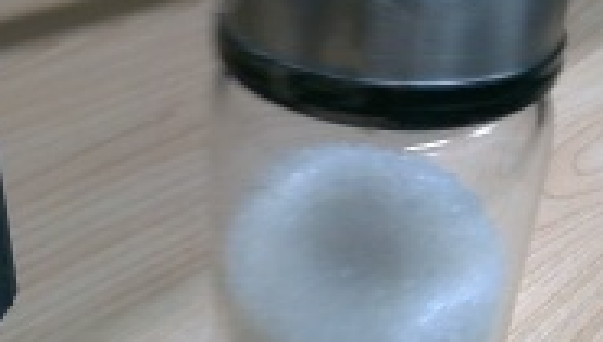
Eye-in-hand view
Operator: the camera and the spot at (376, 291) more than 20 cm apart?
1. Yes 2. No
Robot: 2.
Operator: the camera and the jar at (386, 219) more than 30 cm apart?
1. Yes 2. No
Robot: 2.
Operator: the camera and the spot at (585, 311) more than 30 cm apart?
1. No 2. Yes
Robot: 1.
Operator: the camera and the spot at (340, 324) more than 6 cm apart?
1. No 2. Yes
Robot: 2.
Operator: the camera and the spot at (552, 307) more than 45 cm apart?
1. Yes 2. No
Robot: 2.
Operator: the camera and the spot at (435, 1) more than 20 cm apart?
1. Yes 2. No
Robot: 2.
